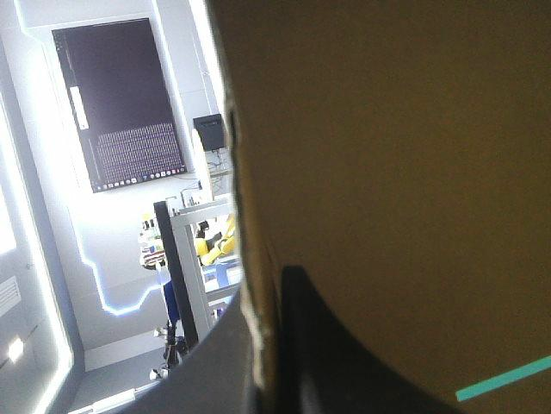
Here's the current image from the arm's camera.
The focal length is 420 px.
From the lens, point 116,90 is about 16.7 feet away.
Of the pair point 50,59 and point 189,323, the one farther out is point 50,59.
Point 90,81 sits 16.5 feet from the camera.
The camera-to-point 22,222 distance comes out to 15.0 feet.
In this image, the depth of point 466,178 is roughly 0.5 feet.
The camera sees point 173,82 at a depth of 17.0 feet.
